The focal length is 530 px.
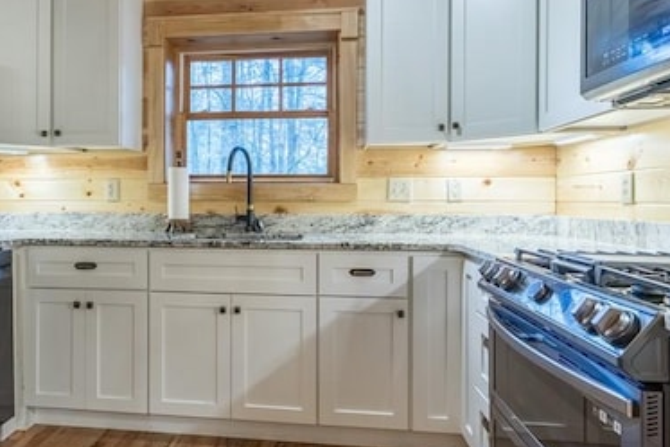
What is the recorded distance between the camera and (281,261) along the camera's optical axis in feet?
7.72

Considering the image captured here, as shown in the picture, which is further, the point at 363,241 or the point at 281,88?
the point at 281,88

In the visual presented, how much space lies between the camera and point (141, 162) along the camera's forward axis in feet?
9.69

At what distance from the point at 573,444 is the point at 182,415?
5.68 ft

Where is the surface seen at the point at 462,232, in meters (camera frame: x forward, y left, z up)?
(2.91, -0.65, -0.04)

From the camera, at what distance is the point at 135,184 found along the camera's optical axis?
294 centimetres

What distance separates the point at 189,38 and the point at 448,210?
5.78 feet

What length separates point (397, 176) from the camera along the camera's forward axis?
2.97m

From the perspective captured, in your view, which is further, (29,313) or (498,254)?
(29,313)

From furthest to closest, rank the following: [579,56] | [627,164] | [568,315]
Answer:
[627,164], [579,56], [568,315]

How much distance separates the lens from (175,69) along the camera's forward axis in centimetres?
304

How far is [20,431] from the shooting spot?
2325 mm

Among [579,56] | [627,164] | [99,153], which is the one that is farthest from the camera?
[99,153]

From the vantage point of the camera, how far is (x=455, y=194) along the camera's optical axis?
9.69 feet

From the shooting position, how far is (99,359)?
93.3 inches

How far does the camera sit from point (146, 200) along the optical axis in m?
2.95

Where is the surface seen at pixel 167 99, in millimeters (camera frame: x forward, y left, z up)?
(2970, 985, 730)

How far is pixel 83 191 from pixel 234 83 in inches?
43.3

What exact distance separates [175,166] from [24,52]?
0.99 meters

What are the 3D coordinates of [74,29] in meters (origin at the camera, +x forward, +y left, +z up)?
(2.58, 1.37, 1.03)

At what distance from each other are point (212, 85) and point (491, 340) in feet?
7.04

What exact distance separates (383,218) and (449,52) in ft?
2.96

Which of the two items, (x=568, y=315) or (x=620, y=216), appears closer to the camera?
(x=568, y=315)
